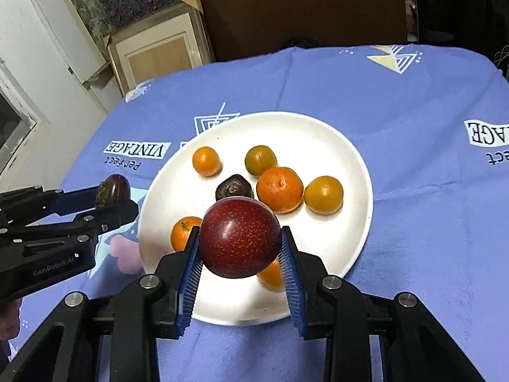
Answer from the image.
Ranking the red fruit located at x=239, y=235 and the plate by distance from the camera, which comes out farther? Answer in JSON.
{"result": "plate"}
In this image, is the red fruit located at x=239, y=235 narrower than 0.61 inches? Answer in JSON.
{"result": false}
Range to the dark fruit located at x=113, y=190 in inches? Round it. Answer in JSON.
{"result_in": 7}
